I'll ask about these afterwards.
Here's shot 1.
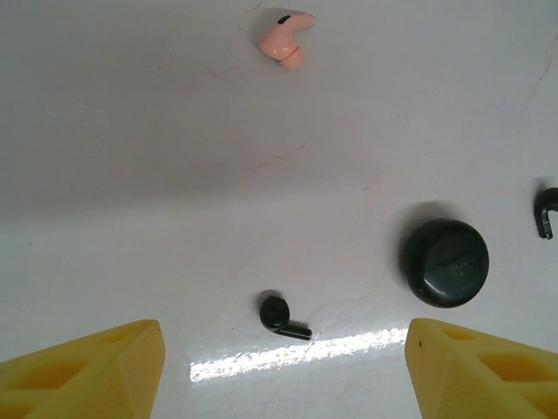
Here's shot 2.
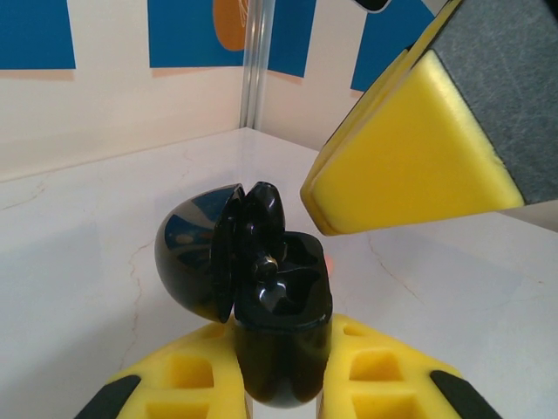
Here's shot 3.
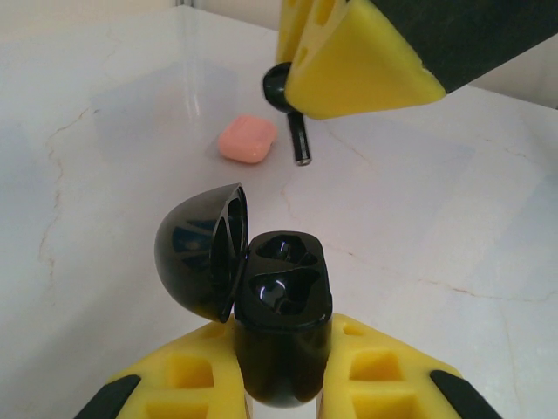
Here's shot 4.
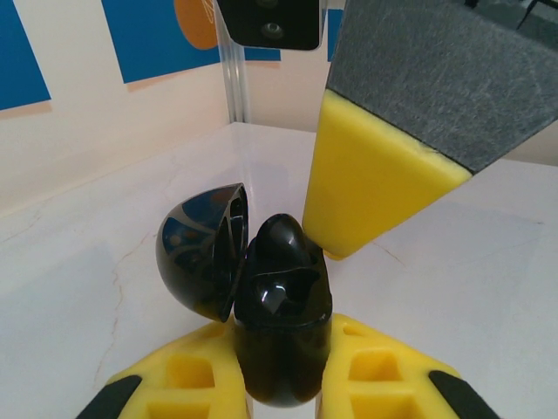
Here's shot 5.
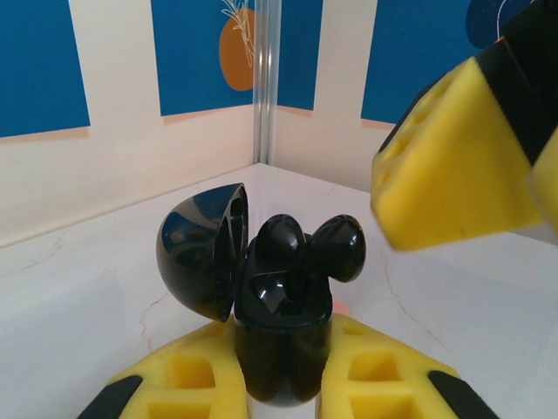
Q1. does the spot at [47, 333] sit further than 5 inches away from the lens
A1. yes

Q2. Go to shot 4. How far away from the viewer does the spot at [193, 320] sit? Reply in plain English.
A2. It's 11.1 inches away.

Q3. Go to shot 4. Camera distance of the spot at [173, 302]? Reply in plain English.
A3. Approximately 11.9 inches.

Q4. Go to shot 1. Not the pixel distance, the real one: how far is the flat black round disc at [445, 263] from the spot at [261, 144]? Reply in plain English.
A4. Close to 4.5 inches.

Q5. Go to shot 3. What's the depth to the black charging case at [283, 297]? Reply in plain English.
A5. The depth is 3.1 inches.

